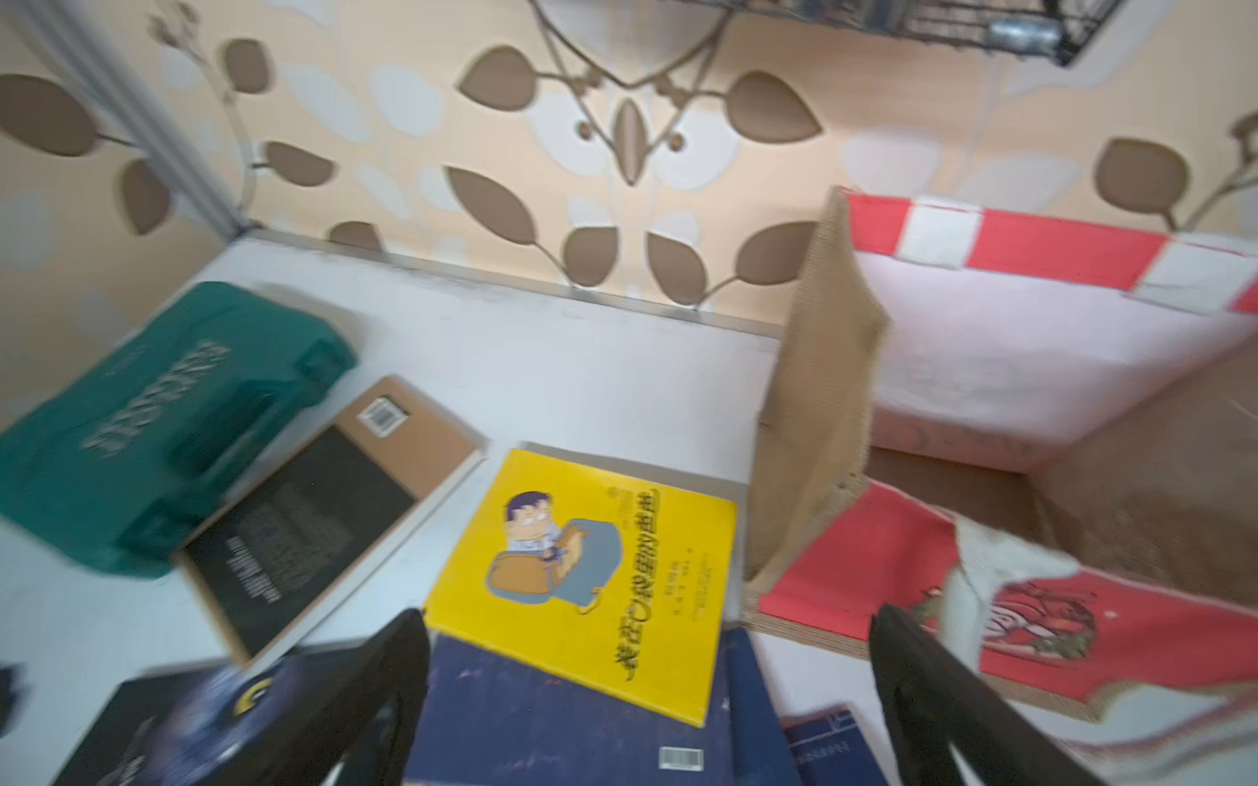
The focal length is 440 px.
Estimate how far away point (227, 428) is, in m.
0.409
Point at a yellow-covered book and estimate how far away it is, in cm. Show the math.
Pixel: (587, 568)
Edge pixels: (469, 525), (721, 616)
Apparent size = √((721 - 469)² + (616 - 525)²) = 268 px
Actual size ≈ 21.3 cm
Depth = focal length × actual size / apparent size = 440 × 21.3 / 268 = 35.0 cm
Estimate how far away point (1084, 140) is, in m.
0.334
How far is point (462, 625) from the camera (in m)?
0.321
